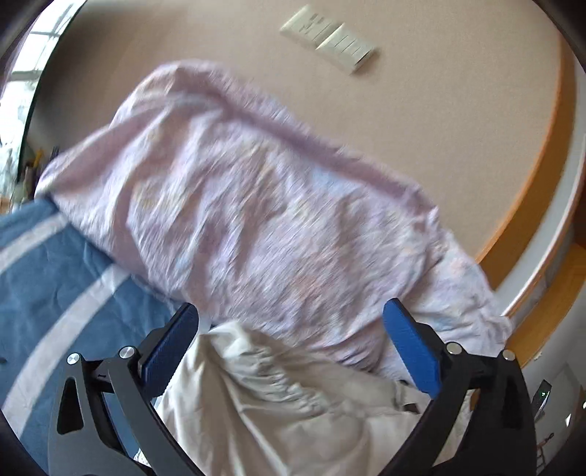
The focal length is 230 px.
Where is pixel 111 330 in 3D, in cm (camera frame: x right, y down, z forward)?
(-19.3, 9.9, 16.8)

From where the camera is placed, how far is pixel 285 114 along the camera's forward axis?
0.892 ft

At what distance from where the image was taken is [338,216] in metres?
0.278

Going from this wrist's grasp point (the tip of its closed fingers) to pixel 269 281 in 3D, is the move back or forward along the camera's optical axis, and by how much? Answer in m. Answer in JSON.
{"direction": "forward", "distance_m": 0.120}

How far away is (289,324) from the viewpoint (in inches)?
10.27

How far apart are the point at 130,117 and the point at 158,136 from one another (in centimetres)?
6.3

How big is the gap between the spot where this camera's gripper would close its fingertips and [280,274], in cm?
12.2

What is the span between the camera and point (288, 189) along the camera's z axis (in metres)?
0.272

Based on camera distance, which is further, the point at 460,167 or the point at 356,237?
the point at 460,167

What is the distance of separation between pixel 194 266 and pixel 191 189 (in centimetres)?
8.6

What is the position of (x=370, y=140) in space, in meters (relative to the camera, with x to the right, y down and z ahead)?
(0.142, -0.178, 0.366)

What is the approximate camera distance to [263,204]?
10.21 inches

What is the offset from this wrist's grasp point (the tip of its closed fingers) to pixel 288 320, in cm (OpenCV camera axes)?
(-0.4, 6.5, 12.9)

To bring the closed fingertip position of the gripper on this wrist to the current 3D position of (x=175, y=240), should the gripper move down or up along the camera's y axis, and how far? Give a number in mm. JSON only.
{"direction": "up", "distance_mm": 32}

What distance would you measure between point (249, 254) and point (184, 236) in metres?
0.076

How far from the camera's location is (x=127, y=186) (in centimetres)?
20.7

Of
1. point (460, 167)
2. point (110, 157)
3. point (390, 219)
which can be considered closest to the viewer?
point (110, 157)

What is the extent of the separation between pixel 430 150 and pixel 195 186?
41.8cm

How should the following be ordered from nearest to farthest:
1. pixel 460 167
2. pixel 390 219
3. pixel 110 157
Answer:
pixel 110 157
pixel 390 219
pixel 460 167

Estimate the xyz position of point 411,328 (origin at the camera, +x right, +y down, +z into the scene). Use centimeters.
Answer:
(5.2, 3.9, 8.2)

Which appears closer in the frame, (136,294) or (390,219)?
(136,294)

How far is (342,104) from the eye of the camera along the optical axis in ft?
1.137

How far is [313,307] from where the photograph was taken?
26.2 cm

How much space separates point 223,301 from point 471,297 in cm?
45.7

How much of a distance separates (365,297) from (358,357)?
100 mm

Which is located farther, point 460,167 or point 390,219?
point 460,167

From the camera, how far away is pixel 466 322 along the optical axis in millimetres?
337
